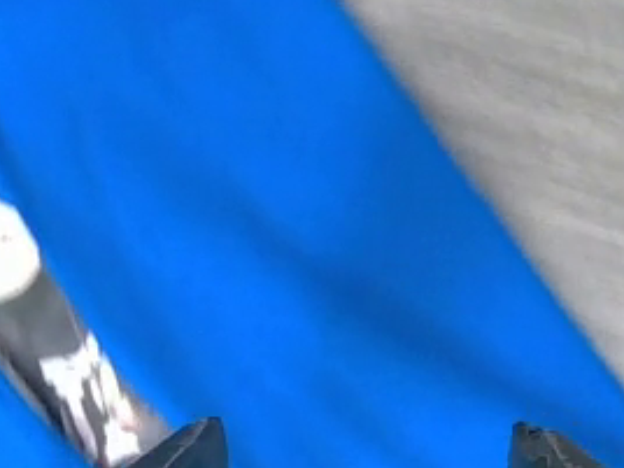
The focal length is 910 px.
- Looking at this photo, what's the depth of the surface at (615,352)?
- 24.2 centimeters.
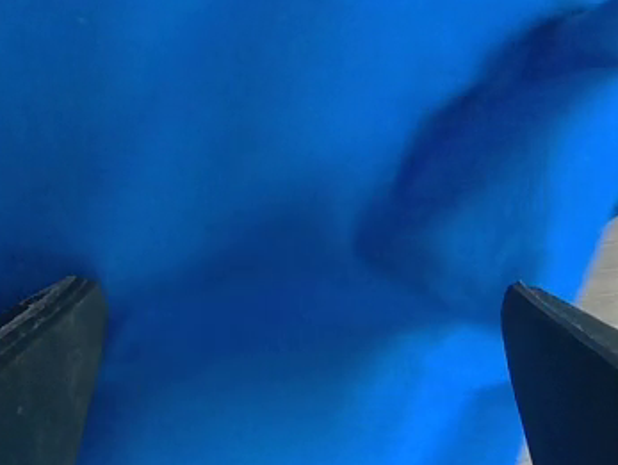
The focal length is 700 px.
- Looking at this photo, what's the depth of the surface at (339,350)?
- 17.8 centimeters.
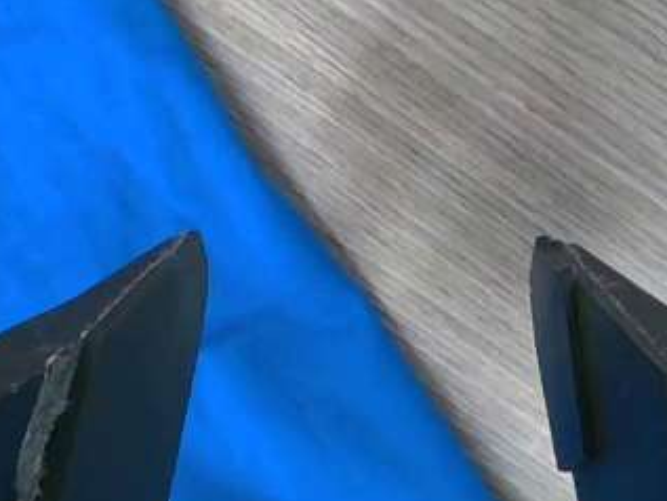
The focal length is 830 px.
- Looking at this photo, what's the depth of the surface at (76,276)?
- 23.0 centimeters.
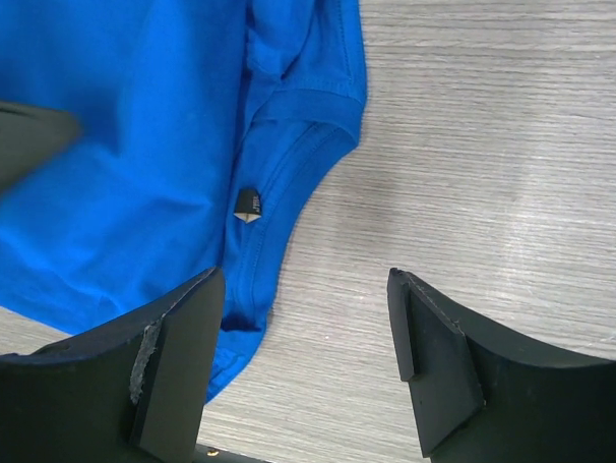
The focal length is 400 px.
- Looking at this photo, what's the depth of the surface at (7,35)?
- 23.8 centimeters.
